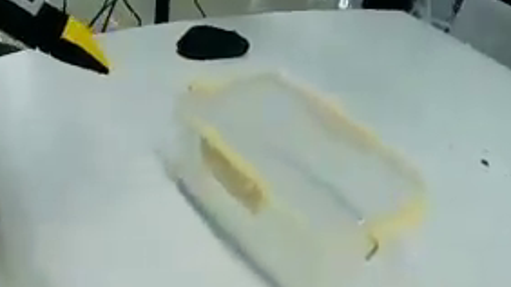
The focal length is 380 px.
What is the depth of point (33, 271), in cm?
22.1
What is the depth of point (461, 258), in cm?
27.9
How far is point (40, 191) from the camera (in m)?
0.279
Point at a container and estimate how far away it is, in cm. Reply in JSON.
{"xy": [296, 182], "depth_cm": 32.0}
